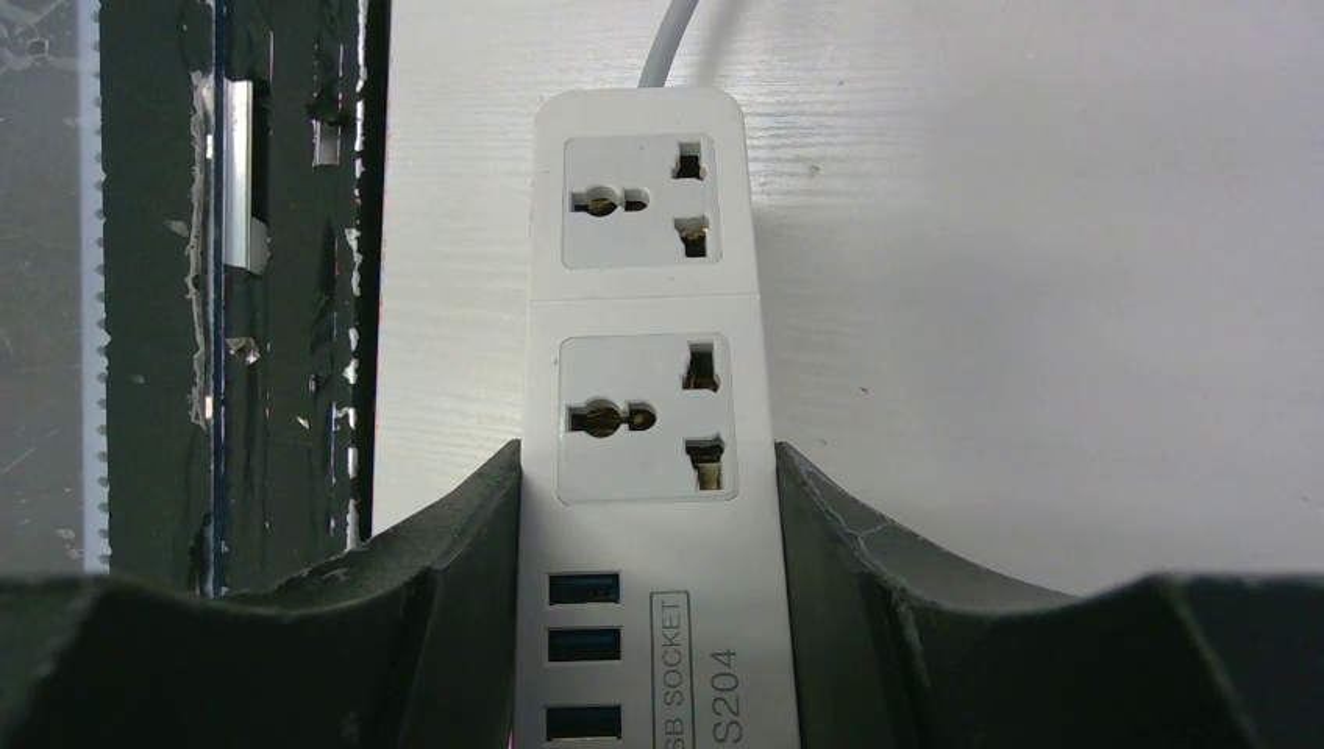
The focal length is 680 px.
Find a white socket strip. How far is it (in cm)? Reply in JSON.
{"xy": [654, 667], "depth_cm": 11.5}
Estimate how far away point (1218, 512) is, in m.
0.192
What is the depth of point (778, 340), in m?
0.216
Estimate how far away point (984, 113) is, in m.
0.199
